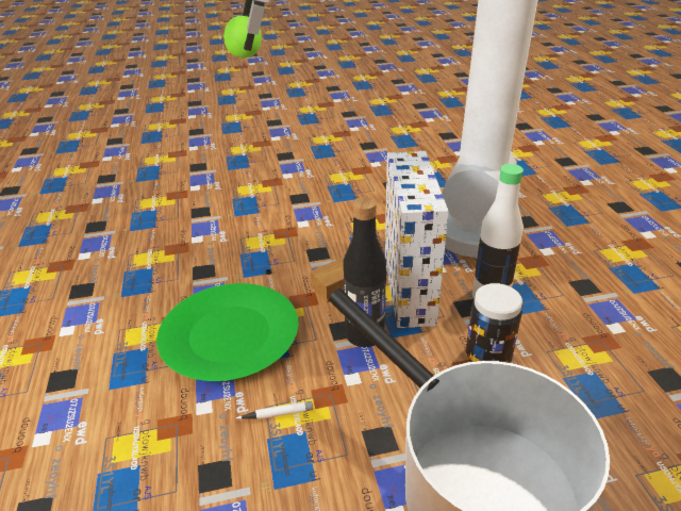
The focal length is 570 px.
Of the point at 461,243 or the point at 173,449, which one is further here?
the point at 461,243

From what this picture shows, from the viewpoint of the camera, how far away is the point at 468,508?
0.638 meters

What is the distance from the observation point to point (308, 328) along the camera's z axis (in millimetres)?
884

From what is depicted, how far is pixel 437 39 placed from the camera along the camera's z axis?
82.61 inches

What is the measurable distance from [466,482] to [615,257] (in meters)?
0.551

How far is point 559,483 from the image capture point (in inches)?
25.92

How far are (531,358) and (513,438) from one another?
0.149 m

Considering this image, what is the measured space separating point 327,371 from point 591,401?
35.6 cm

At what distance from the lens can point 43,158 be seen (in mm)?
1394

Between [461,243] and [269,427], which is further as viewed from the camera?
[461,243]

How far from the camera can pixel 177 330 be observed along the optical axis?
2.865 ft

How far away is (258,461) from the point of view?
698 millimetres

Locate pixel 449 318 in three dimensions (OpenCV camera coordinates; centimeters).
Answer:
(17.0, 9.9, 89.3)

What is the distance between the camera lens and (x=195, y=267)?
3.340 ft

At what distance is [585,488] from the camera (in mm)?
613

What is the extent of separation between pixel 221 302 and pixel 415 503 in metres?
0.464

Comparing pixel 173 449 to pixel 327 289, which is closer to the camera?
pixel 173 449

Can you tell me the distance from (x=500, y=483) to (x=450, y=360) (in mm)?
199

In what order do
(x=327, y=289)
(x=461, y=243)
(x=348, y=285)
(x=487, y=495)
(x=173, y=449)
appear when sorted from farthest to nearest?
(x=461, y=243), (x=327, y=289), (x=348, y=285), (x=173, y=449), (x=487, y=495)

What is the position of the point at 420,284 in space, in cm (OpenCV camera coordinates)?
(11.7, 4.2, 83.0)

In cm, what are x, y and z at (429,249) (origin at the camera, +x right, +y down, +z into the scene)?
(12.3, -0.8, 79.3)

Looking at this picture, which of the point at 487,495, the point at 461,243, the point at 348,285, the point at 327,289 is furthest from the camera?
the point at 461,243

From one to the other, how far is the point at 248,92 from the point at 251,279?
2.998ft
